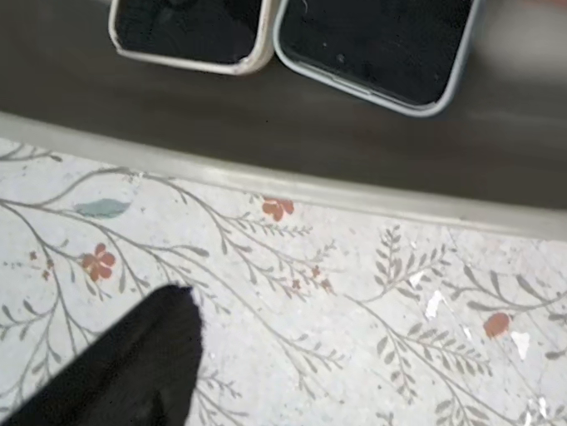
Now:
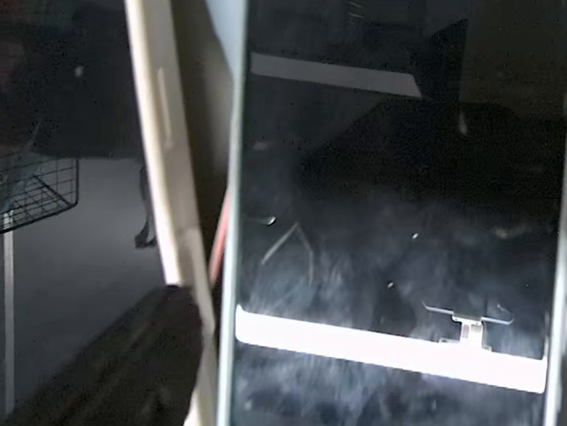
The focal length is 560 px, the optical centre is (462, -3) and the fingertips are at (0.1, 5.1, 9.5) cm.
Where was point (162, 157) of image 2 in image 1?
out of view
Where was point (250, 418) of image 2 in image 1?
[299, 5]
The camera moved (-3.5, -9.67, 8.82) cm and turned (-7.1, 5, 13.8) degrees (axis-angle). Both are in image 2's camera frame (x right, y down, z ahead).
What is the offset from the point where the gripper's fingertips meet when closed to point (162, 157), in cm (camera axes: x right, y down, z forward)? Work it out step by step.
In image 1: out of view, so can't triangulate
Depth by eye ≈ 13.2 cm
Right of the camera ≈ -7.1 cm
Down from the camera ≈ 3.5 cm
From the fingertips = (right, down, depth) − fingertips = (-7.1, 3.5, 13.2) − (0.1, 5.1, 9.5) = (-7.2, -1.6, 3.7) cm
Between the fingers? no
